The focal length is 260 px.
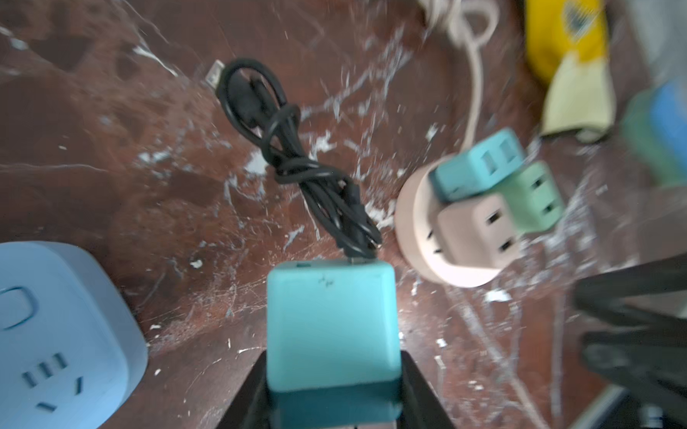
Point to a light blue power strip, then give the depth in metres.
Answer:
(51, 350), 0.120 metres

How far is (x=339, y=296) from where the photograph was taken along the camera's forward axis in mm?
75

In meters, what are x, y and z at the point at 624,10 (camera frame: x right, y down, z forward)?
(0.398, -0.271, 0.379)

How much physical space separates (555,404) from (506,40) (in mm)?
361

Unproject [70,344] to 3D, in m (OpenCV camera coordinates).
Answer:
(-0.133, 0.060, 0.123)

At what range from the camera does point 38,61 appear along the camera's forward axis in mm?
155

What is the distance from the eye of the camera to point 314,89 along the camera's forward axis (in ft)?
0.69

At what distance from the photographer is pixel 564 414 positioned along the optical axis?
26.1cm

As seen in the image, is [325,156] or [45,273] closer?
[45,273]

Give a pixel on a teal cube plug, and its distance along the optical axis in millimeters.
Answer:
(332, 325), 74 millimeters

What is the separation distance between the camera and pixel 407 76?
0.24 meters

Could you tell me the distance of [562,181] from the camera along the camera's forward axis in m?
0.30

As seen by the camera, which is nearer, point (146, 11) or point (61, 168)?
point (61, 168)

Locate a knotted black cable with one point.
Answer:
(292,165)

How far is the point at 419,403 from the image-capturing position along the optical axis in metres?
0.07

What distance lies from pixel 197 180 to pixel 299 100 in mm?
95

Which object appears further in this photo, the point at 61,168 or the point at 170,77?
the point at 170,77

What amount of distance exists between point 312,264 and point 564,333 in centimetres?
32.5

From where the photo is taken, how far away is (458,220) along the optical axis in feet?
0.56

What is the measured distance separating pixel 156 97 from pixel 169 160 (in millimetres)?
41
